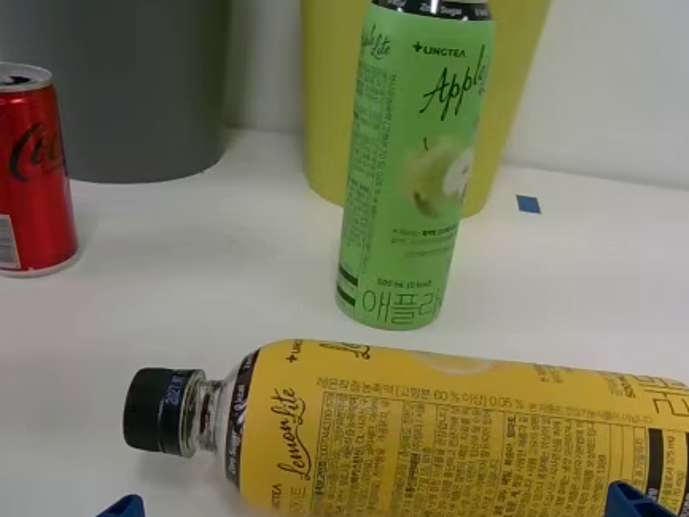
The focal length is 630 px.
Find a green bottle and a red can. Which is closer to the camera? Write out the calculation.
Green bottle: pixel (425, 54), depth ≈ 26.9 cm
Red can: pixel (35, 217), depth ≈ 33.7 cm
Compare the depths: 26.9 < 33.7
Closer: green bottle
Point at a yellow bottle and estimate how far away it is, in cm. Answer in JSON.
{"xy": [331, 431], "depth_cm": 20.2}
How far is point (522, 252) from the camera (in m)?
0.465
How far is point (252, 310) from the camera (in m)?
0.354
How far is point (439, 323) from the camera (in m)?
0.367
